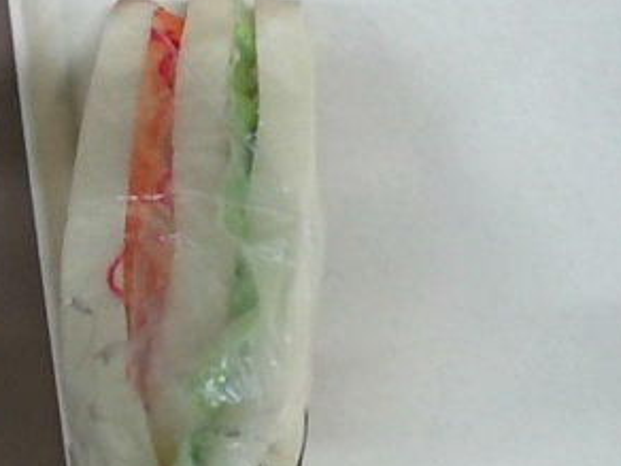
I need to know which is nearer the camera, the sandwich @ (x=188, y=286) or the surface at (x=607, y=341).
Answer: The sandwich @ (x=188, y=286)
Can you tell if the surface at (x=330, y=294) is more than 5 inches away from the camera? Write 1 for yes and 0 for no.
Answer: 1
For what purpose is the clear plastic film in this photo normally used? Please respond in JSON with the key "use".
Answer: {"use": "wrapping food to keep it fresh"}
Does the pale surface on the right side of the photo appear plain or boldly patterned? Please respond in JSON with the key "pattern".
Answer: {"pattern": "plain"}
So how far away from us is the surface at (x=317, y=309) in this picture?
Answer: 9.4 inches
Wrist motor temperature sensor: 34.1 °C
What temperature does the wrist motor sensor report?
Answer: 34.1 °C
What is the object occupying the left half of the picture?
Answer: A wrapped sandwich
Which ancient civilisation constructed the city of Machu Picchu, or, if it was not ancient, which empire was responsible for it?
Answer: Machu Picchu was constructed by the Inca Empire in the fifteenth century.
